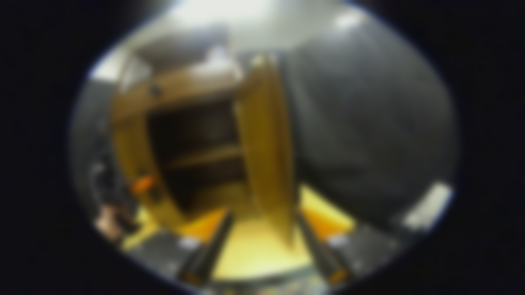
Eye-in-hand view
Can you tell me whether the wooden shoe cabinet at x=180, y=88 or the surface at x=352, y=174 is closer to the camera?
wooden shoe cabinet at x=180, y=88

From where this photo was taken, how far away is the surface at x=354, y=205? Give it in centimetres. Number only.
62.5

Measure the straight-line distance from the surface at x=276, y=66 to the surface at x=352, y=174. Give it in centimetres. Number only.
76.4

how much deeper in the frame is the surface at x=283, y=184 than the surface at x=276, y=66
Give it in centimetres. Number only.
5.5

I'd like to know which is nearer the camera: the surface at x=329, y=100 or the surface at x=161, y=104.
surface at x=161, y=104

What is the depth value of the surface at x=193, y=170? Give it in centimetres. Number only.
74.9

